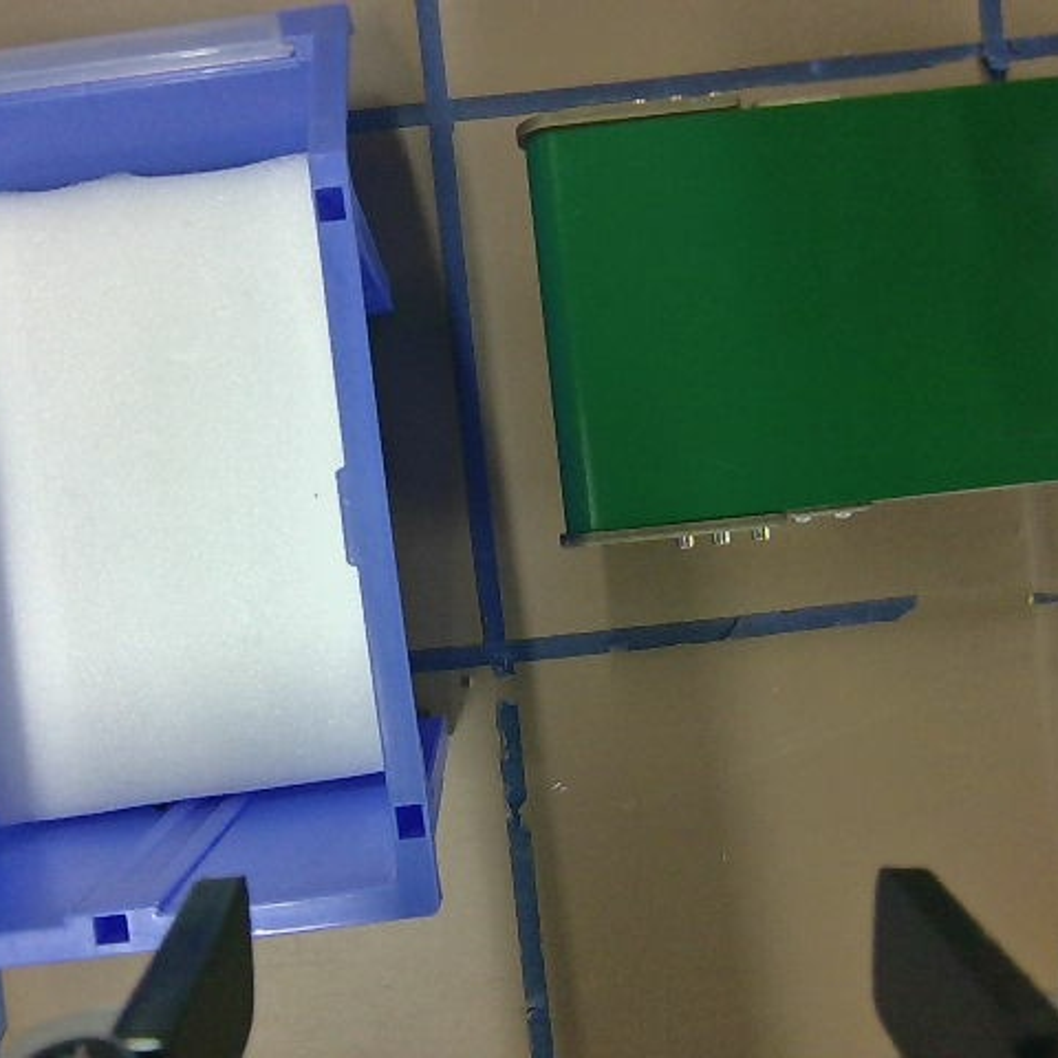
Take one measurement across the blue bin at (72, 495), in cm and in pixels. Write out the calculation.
Actual size ~ 32.6 cm
Edges: (16, 53), (131, 950)
Apparent size = sqrt((131 - 16)**2 + (950 - 53)**2) = 904 px
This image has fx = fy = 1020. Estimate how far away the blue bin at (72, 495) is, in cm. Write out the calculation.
Distance = focal length * actual size / apparent size = 1020 * 32.6 / 904 = 36.8 cm
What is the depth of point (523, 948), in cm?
44.6
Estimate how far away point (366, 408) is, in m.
0.31
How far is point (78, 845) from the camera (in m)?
0.39
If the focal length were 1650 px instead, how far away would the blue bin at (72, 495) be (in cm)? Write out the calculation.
Distance = focal length * actual size / apparent size = 1650 * 32.6 / 904 = 59.5 cm
